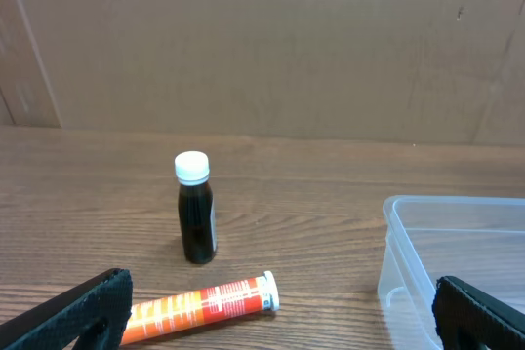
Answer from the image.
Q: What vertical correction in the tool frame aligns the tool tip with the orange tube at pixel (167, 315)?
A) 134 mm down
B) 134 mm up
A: A
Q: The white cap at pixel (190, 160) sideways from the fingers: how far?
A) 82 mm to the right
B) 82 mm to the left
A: B
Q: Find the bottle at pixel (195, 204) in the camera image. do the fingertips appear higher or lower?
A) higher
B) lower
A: B
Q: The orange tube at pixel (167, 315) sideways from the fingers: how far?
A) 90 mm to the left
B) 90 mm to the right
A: A
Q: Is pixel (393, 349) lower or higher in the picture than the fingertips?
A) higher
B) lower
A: B
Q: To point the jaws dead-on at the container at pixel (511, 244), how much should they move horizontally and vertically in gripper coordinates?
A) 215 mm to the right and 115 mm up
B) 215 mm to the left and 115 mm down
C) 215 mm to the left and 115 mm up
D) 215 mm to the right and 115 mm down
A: D
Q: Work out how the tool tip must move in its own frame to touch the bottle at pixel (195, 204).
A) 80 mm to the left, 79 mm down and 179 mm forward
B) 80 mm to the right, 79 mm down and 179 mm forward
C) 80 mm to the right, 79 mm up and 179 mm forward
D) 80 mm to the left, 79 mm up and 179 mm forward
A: A
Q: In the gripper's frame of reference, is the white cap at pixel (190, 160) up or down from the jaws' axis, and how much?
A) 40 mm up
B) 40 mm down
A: B
